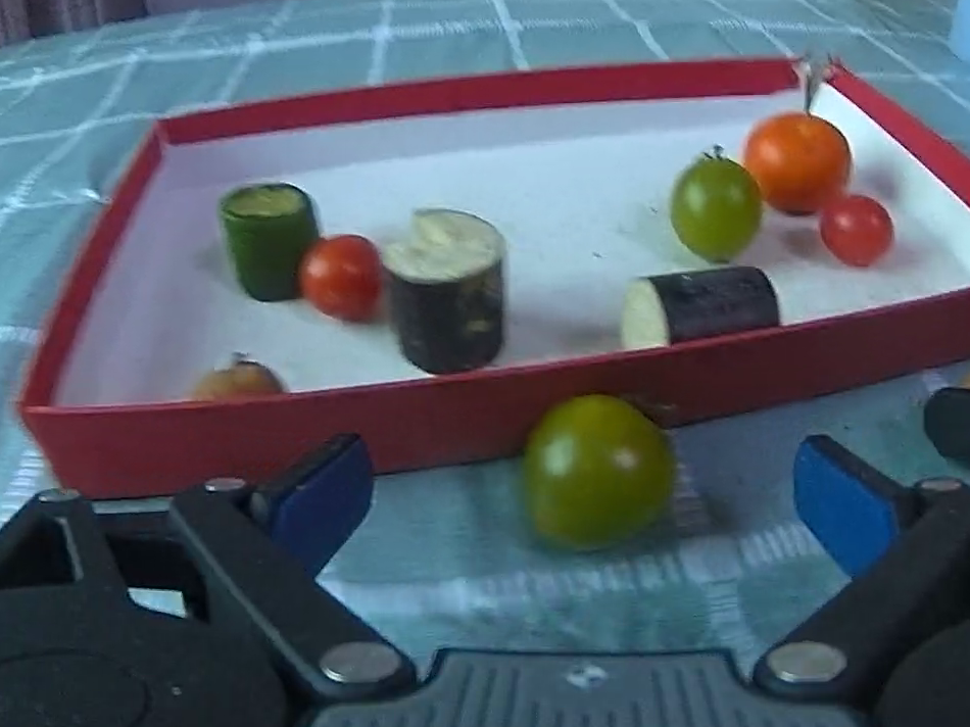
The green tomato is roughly 0.033 meters across.
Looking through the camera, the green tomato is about 0.155 meters away.
